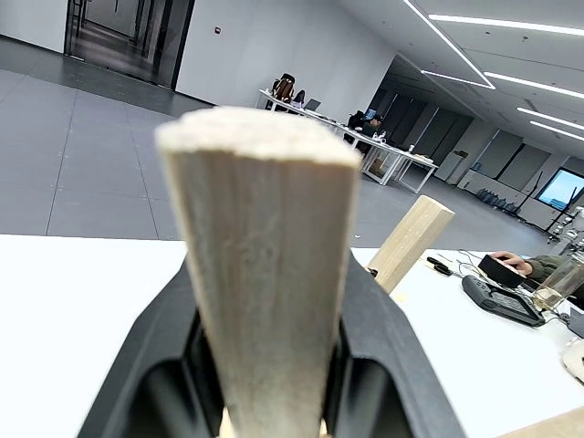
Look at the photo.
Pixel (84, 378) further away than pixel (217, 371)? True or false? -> True.
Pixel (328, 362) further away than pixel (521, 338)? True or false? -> False.
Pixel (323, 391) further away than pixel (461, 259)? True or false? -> False.
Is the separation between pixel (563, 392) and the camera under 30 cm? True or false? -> False.
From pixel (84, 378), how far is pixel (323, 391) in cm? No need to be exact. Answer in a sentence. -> I get 27 cm.
